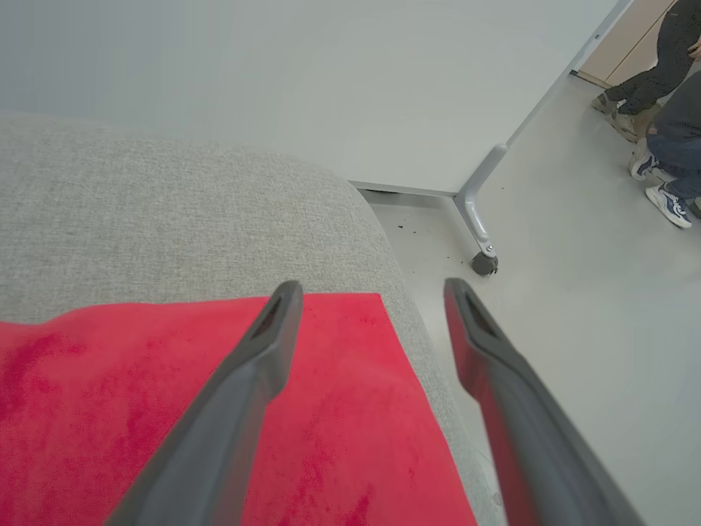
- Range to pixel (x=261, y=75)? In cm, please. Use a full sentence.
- Looking through the camera, pixel (x=261, y=75) is about 56.0 cm away.
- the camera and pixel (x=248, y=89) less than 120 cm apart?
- yes
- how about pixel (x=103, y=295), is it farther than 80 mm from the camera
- yes
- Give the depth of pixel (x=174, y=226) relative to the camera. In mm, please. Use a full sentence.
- The range from the camera to pixel (x=174, y=226) is 222 mm.
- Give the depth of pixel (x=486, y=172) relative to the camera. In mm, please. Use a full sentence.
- The camera is separated from pixel (x=486, y=172) by 876 mm.
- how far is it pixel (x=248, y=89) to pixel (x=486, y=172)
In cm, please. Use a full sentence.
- The real-world distance between pixel (x=248, y=89) and pixel (x=486, y=172) is approximately 58.5 cm.
